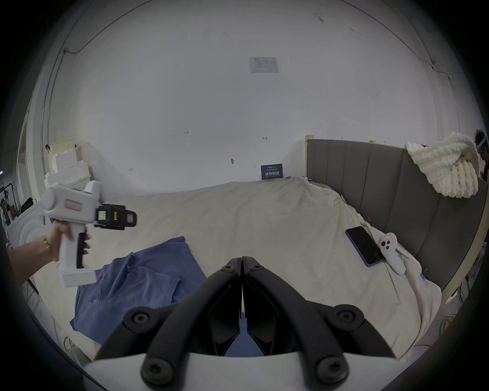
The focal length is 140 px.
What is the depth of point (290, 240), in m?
0.435
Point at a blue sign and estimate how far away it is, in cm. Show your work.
Position in the image: (272, 171)
Edges: (261, 172), (282, 171)
Apparent span = sqrt((282 - 261)^2 + (172 - 171)^2) = 21 px
Physical span: about 17.4 cm
Depth = focal length * physical span / apparent span = 140 * 17.4 / 21 = 116.0 cm
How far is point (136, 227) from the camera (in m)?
0.580
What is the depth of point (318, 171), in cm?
85.2
